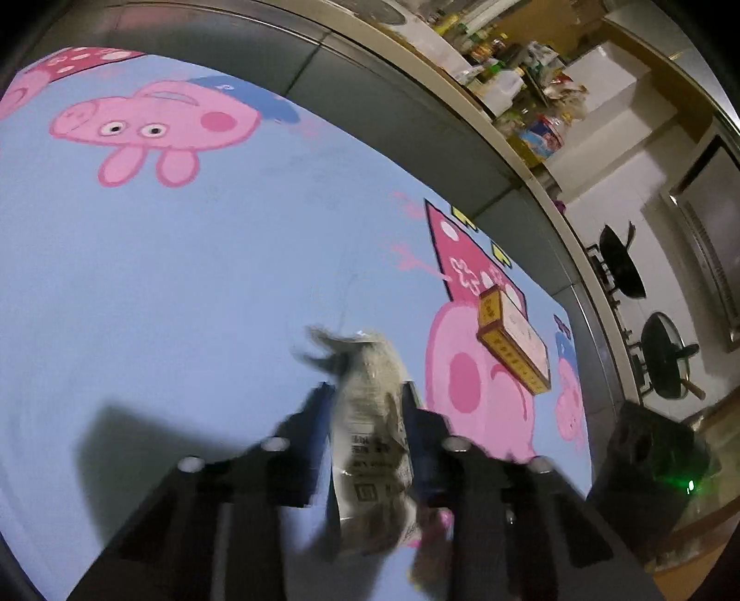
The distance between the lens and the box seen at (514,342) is 22.6 cm.
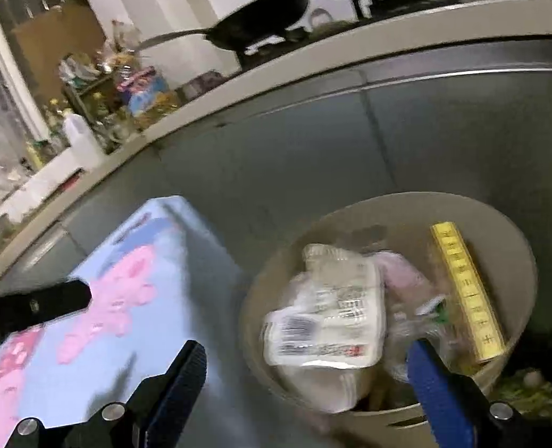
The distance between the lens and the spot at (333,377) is 18.5 cm.
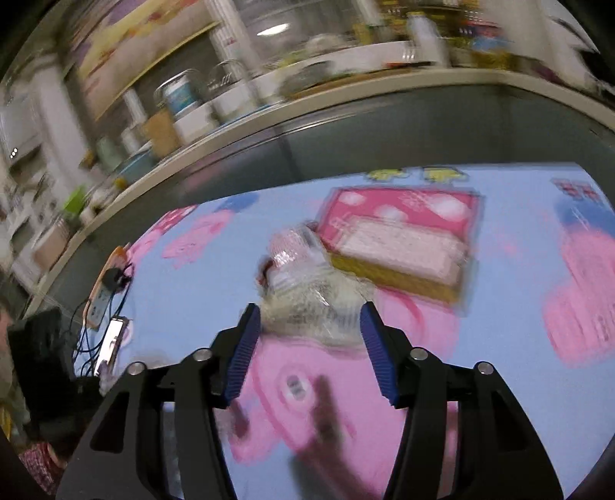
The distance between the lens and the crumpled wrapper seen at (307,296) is 20.8 cm.
